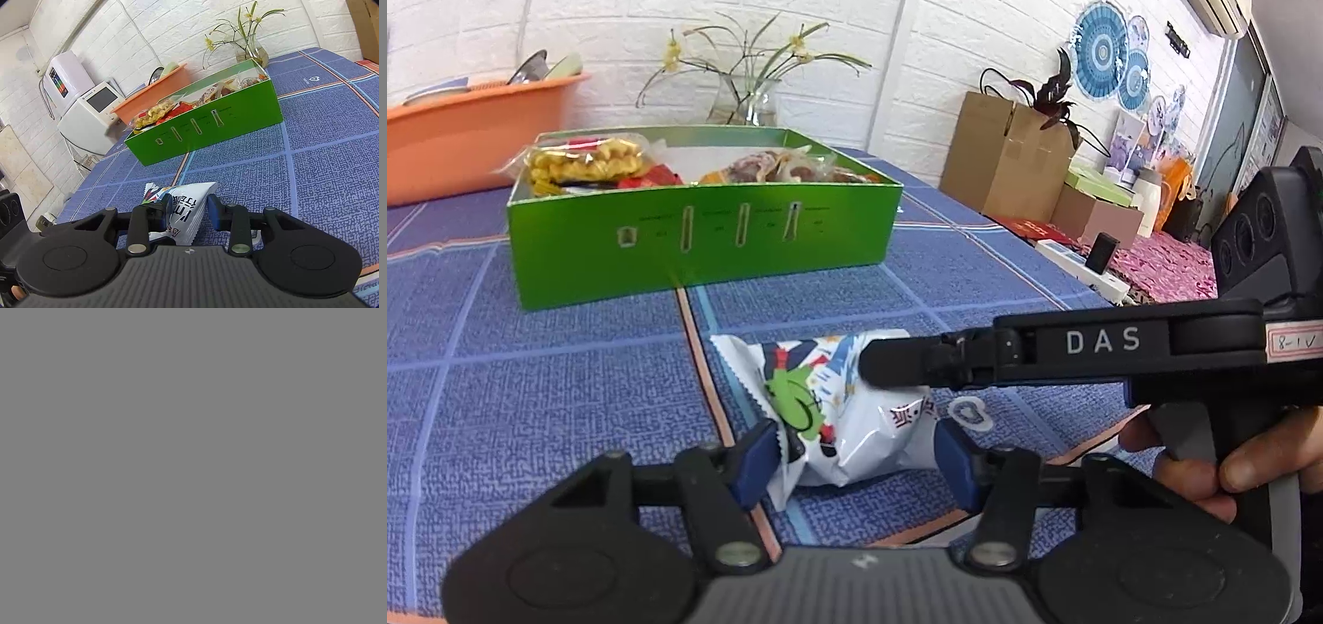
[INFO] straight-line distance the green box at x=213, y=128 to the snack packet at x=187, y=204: 16cm
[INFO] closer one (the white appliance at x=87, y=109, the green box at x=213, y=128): The green box
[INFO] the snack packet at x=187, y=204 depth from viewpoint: 13cm
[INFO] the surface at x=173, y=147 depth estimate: 31cm
